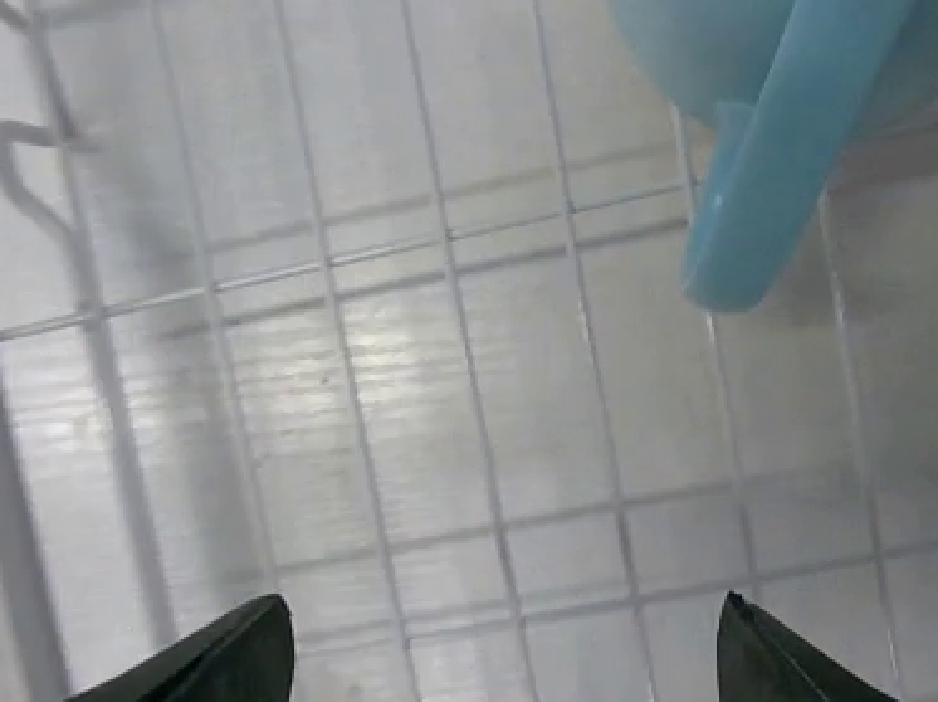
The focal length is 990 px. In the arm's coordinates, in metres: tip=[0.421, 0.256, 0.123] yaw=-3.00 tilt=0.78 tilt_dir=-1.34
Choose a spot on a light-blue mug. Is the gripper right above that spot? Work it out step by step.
Light-blue mug: pixel (798, 28)
Where the gripper would land: (558, 529)
Error right in the image ≈ 0.041 m
Error up in the image ≈ 0.081 m
Image right, in the arm's axes = (cos(yaw), sin(yaw)) = (cos(-3.00), sin(-3.00)) = (-0.990, -0.141)
Image up, in the arm's axes = (-sin(yaw), cos(yaw)) = (0.141, -0.990)
Move = error right × image right + error up × image up = 0.041 × (-0.990, -0.141) + 0.081 × (0.141, -0.990) = (-0.029, -0.086) m
New position = tip + move = (0.421, 0.256) + (-0.029, -0.086) = (0.392, 0.170) m
Length of the move = √((-0.029)² + (-0.086)²) = 0.091 m
Lined up (within 0.02 m)? 0.091 ≥ 0.02, so no
